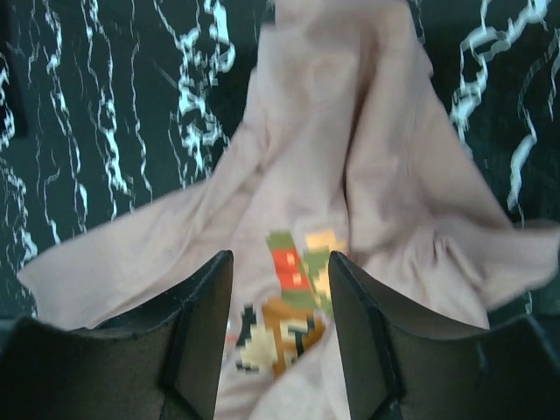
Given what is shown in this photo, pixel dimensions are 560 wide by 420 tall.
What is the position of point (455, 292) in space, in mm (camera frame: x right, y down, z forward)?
(110, 51, 218)

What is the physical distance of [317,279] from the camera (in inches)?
10.62

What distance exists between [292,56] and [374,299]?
0.140 metres

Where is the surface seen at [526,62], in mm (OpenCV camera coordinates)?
(154, -96, 215)

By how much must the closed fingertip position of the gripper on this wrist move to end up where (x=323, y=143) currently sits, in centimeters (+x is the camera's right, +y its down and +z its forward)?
(2.6, -6.2, 5.7)

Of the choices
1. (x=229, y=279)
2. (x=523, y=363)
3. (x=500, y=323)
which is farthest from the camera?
(x=500, y=323)

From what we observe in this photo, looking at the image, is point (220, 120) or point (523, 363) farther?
point (220, 120)

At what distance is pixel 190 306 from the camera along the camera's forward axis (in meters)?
0.087

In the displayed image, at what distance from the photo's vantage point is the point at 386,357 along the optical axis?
0.229 ft

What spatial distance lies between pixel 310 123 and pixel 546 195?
0.169 metres

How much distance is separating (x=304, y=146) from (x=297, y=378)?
0.195 metres

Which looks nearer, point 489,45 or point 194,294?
point 194,294

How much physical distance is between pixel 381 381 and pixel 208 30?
0.960 ft

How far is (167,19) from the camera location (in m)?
0.292

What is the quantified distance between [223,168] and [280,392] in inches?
8.02

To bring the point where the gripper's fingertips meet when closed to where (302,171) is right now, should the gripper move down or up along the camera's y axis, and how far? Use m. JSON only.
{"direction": "up", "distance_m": 0.047}

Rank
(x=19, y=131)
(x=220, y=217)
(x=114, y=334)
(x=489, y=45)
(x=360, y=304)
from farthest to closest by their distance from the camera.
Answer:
1. (x=19, y=131)
2. (x=220, y=217)
3. (x=489, y=45)
4. (x=360, y=304)
5. (x=114, y=334)

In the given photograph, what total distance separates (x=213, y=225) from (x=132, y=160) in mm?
109

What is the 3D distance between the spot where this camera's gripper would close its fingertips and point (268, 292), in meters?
0.178

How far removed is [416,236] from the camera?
220 mm

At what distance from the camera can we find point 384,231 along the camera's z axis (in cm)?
24.0

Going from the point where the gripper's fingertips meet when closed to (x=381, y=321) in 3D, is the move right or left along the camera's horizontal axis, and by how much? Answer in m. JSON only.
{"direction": "right", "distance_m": 0.024}

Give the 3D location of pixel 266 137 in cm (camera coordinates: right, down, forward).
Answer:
(-1.3, -5.9, 26.8)

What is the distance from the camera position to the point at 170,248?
0.344 metres

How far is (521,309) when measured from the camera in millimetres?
252

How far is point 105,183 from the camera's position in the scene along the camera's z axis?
0.361 meters

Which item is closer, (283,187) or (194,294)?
(194,294)
